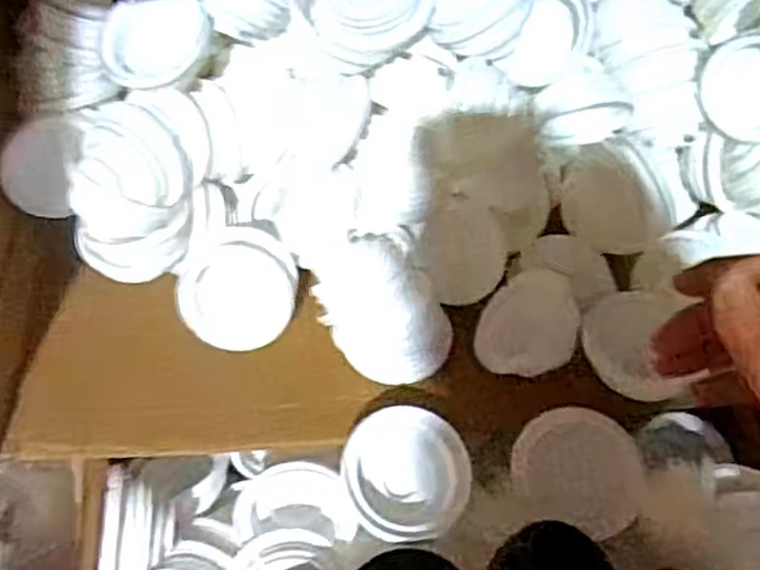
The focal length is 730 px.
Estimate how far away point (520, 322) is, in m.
0.522
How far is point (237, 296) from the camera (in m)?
0.519
